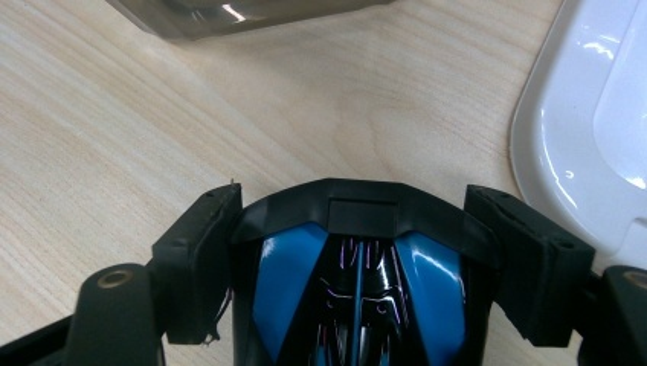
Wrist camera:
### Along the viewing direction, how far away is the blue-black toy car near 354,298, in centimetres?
7.0

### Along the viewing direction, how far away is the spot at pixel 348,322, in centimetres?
7.0

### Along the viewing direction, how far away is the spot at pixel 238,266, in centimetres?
7.6

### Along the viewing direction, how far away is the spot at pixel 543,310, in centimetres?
6.6

